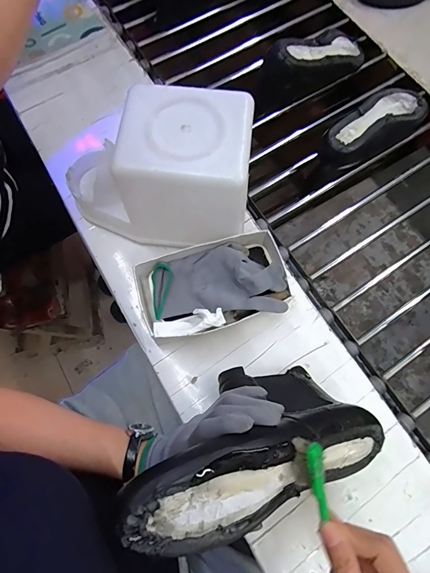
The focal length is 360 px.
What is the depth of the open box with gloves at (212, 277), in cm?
46.6
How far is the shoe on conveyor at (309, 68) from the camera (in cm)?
61.9
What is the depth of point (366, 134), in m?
0.564
